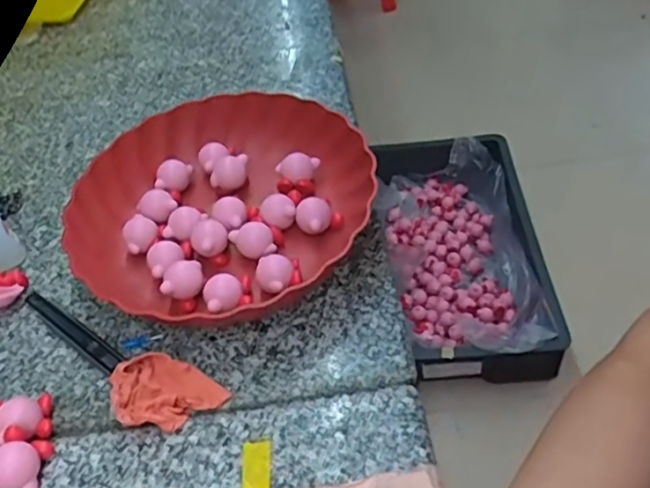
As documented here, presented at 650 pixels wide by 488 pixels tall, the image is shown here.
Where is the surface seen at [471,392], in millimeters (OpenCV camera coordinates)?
(283, 287, 1194)

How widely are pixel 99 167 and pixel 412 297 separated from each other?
0.891 m

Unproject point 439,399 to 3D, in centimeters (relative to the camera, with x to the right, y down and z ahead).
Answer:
(22.0, 29.8, 118.4)

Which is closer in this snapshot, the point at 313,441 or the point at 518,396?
the point at 313,441

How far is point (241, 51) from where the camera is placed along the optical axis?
0.742 metres

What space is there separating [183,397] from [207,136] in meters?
0.273

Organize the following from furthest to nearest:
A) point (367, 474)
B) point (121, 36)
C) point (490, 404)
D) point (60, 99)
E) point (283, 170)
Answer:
1. point (490, 404)
2. point (121, 36)
3. point (60, 99)
4. point (283, 170)
5. point (367, 474)

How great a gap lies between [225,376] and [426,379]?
0.828 meters

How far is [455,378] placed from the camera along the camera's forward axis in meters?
1.200

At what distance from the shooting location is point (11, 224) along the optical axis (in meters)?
0.580

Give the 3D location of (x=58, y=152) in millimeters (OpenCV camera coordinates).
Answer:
(-280, -96, 648)

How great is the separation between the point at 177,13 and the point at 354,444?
664mm

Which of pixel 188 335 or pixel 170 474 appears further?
pixel 188 335

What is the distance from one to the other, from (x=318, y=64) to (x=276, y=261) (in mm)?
323

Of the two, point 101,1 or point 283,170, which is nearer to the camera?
point 283,170

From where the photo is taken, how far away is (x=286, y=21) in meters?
0.775

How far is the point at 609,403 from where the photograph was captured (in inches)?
13.63

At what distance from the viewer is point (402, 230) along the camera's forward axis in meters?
1.481

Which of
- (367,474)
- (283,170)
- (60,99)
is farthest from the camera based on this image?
(60,99)

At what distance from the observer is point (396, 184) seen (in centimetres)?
161.6

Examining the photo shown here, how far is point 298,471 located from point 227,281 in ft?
0.489

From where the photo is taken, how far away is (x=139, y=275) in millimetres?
506

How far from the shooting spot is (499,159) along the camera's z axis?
60.71 inches
